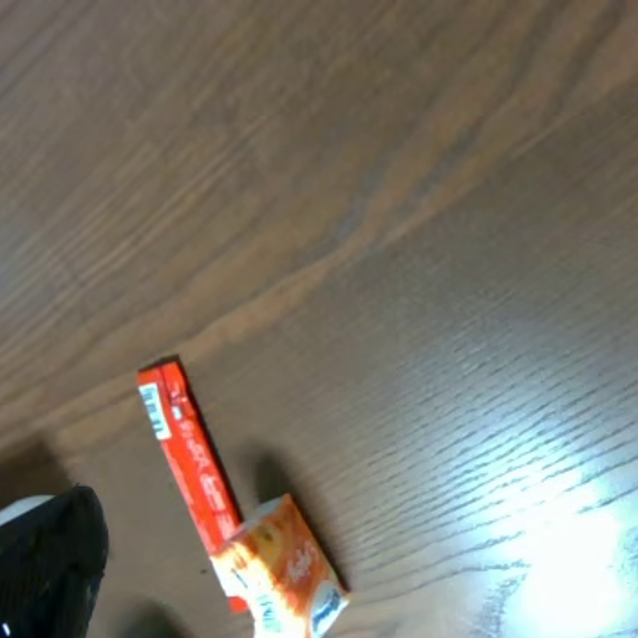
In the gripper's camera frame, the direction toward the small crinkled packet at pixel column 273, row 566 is down.
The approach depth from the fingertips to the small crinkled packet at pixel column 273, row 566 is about 15 centimeters.
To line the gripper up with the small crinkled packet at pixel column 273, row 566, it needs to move 6 centimeters left.
